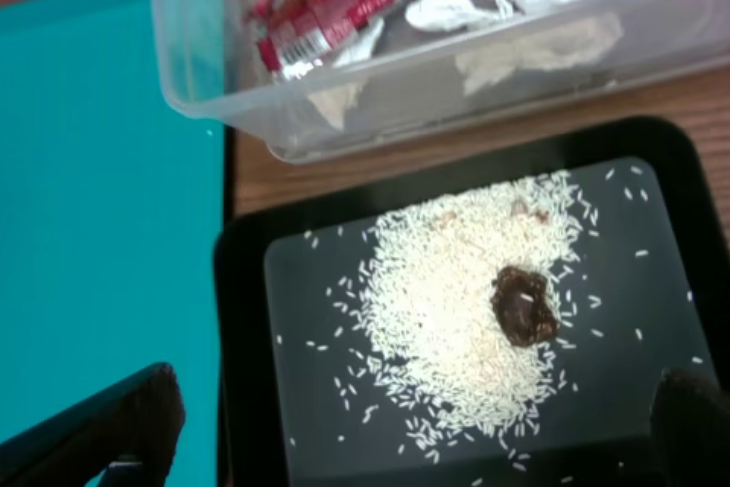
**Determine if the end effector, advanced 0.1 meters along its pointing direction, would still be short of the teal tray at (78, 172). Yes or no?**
yes

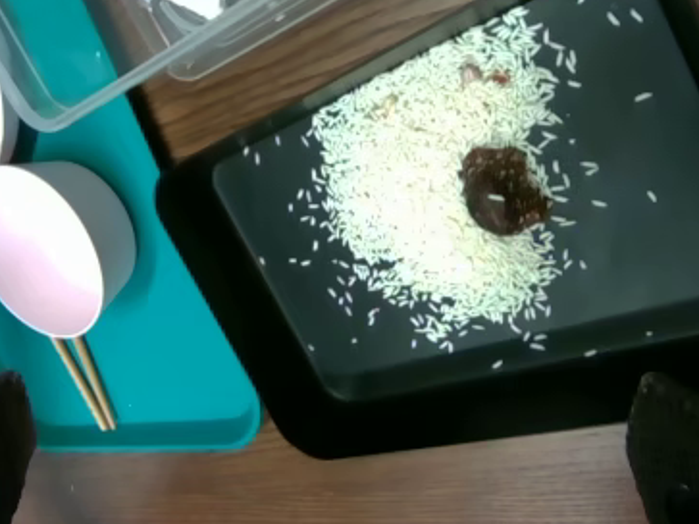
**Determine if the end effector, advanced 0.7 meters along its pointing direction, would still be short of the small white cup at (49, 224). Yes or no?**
no

